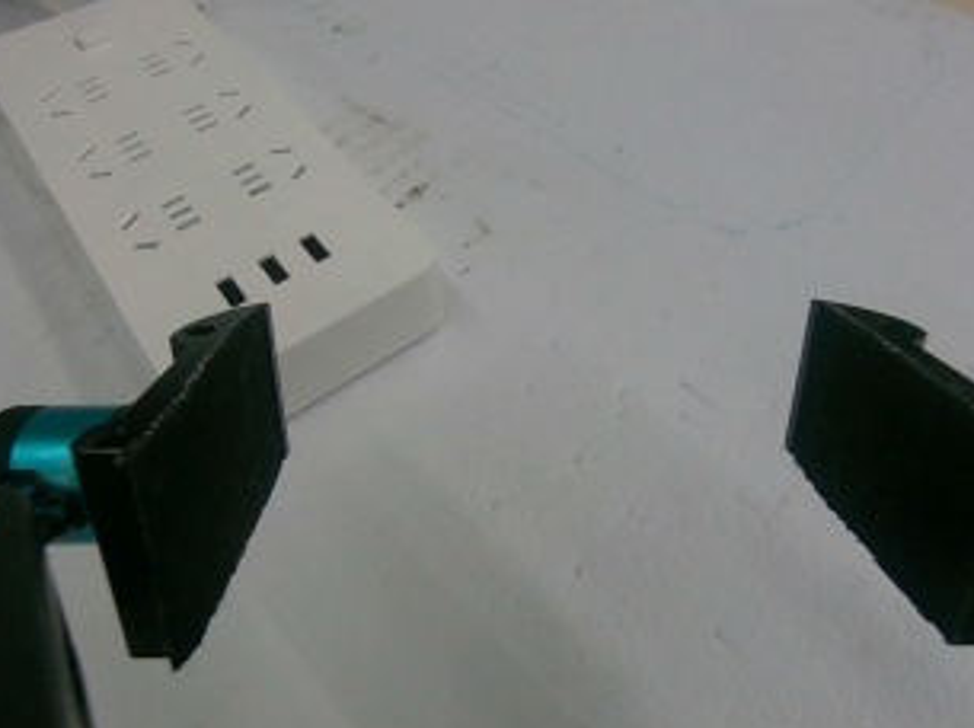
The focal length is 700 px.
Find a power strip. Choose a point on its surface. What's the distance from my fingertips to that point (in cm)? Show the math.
Where the fingertips would meet: pixel (536, 423), depth ≈ 11.2 cm
Power strip: pixel (225, 215), depth ≈ 22.0 cm
Forward = object depth − fingertip depth = 22.0 − 11.2 = 10.8 cm
Right of the fingertips ≈ -9.0 cm
Down from the fingertips ≈ -5.9 cm
Straight-line distance = √(forward² + right² + down²) = √(10.8² + (-9.0)² + (-5.9)²) = 15.2 cm
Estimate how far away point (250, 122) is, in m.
0.25
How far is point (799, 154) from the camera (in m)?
0.28
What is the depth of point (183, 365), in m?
0.09
